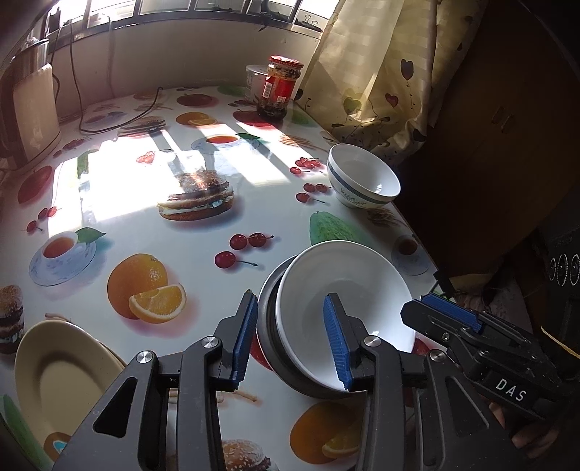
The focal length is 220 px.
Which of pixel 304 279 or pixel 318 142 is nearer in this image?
pixel 304 279

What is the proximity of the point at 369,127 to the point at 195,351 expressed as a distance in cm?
67.0

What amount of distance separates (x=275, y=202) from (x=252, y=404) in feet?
0.738

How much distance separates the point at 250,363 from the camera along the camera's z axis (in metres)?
0.166

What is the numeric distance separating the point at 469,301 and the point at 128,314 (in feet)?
3.650

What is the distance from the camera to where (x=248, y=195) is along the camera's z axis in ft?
0.884

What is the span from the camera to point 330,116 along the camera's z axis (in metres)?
0.541

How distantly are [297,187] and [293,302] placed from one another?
20.8 cm

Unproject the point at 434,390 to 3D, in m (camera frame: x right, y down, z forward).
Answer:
(0.045, 0.046, 0.047)

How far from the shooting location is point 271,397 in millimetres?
153

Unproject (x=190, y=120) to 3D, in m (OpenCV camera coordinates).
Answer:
(-0.181, -0.226, 0.338)

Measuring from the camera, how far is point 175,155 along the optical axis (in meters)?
0.274

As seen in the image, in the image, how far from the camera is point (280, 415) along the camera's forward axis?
14.5 cm

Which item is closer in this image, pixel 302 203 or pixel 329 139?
pixel 302 203

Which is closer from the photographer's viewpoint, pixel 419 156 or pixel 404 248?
pixel 404 248

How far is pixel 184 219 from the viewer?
8.76 inches

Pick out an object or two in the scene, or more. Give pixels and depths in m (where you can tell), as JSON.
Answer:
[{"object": "steel bowl", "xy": [286, 373], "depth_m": 0.121}, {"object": "red-lidded jar", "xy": [279, 87], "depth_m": 0.353}, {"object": "kettle", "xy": [33, 112]}, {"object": "fruit-print table", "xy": [181, 236], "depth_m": 0.212}, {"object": "curtain", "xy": [381, 73]}, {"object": "blue-banded white bowl", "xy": [363, 181]}]

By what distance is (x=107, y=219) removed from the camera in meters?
0.189
